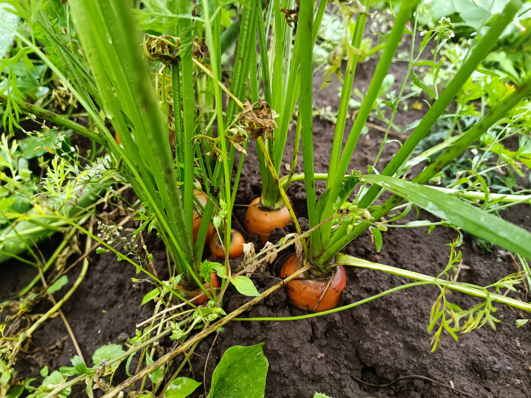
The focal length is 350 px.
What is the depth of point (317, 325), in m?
0.253
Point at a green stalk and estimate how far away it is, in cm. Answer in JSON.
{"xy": [178, 110], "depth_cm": 20.2}
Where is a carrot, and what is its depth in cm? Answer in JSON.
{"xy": [313, 287], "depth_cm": 25.0}
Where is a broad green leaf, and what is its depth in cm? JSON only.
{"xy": [236, 281], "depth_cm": 20.1}
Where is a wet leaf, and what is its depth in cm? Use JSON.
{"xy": [107, 353], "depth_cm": 25.1}
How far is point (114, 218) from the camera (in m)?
0.346
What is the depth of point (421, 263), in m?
0.296
